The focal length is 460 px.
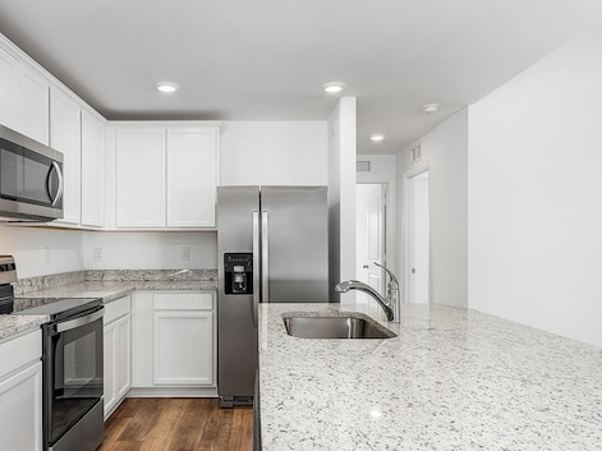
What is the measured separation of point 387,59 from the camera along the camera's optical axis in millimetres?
2871

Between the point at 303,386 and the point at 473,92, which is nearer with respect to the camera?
the point at 303,386

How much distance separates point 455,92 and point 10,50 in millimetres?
2911

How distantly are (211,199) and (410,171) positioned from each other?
2.58 meters

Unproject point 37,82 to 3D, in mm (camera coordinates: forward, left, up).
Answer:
(2519, 1491, 810)

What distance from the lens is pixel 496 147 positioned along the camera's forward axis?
395 centimetres

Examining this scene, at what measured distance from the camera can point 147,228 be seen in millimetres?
3809

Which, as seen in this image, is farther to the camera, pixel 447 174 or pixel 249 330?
pixel 447 174

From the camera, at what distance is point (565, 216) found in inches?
157

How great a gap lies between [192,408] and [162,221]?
153 centimetres

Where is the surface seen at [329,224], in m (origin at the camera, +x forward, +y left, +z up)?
(4.06, -0.24, 0.01)

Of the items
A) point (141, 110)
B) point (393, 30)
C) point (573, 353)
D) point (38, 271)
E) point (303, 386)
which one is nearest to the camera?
point (303, 386)

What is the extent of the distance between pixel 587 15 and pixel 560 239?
2091 mm

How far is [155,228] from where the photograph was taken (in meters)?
3.83

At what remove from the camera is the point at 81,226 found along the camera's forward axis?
10.6ft

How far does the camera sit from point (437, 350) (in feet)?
4.49

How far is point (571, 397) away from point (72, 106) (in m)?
3.18

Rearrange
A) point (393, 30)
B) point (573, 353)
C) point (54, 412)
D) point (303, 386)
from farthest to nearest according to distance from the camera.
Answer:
point (393, 30), point (54, 412), point (573, 353), point (303, 386)

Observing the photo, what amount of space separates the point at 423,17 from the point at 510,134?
200 centimetres

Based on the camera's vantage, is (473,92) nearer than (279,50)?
No

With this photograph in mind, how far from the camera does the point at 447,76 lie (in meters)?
3.18

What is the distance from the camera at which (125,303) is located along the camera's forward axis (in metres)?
3.34

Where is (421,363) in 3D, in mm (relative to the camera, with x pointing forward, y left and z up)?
(1207, -310, -360)
